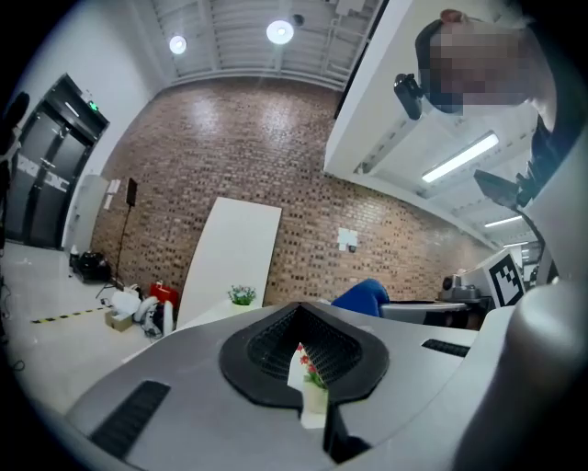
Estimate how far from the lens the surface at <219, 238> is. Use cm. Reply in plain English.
150 centimeters or so.
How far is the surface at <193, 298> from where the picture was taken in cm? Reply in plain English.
Maybe 121 centimeters.
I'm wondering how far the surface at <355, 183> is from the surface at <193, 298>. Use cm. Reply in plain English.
They're about 268 centimeters apart.
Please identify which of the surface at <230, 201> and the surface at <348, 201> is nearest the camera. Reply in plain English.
Should be the surface at <230, 201>.
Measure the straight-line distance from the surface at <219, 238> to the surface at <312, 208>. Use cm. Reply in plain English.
Looks like 126 centimeters.
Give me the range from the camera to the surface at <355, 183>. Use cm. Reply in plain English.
209 centimeters, roughly.
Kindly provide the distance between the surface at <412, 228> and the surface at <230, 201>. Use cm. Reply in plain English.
That's roughly 302 centimeters.
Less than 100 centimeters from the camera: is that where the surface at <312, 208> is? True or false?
False
